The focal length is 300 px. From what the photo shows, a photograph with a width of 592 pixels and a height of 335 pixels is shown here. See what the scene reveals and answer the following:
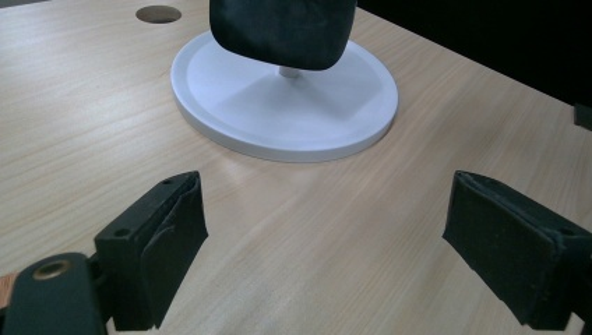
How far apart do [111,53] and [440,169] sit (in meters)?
0.32

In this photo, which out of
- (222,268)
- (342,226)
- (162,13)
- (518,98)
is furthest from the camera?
(162,13)

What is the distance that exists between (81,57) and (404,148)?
11.83 inches

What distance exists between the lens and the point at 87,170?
19.6cm

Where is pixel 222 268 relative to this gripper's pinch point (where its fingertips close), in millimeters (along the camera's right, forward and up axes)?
(-50, 53, -48)

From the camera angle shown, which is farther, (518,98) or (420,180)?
(518,98)

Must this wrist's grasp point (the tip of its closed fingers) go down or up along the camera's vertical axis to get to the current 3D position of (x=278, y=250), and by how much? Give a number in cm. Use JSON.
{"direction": "down", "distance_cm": 4.1}

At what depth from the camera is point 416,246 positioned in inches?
7.53

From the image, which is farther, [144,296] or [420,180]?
[420,180]

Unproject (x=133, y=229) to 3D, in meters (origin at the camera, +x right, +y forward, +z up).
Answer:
(-0.034, 0.064, -0.013)

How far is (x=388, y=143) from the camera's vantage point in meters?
0.25

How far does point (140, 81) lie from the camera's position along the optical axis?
26.4cm

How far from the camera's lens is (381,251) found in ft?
0.61

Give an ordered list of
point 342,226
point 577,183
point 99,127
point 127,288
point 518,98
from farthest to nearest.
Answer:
point 518,98 > point 577,183 > point 99,127 > point 342,226 > point 127,288

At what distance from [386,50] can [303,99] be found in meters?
0.17

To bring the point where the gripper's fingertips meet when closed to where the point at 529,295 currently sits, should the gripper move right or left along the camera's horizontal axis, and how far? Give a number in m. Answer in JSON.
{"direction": "right", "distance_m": 0.042}

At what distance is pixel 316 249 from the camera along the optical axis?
18.1 centimetres

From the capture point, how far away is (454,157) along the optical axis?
25.3cm

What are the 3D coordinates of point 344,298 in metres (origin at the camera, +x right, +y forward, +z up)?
(0.026, 0.164, -0.071)

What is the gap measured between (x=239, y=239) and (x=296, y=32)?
0.14 metres

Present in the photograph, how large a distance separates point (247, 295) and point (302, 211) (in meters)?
0.06

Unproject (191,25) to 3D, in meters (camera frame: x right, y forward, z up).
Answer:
(-0.119, 0.343, 0.162)

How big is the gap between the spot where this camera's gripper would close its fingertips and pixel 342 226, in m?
0.09

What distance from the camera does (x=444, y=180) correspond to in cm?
23.3

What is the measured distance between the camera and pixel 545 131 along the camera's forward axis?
29.6 centimetres

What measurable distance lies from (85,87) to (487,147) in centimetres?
34.9

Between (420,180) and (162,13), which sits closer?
(420,180)
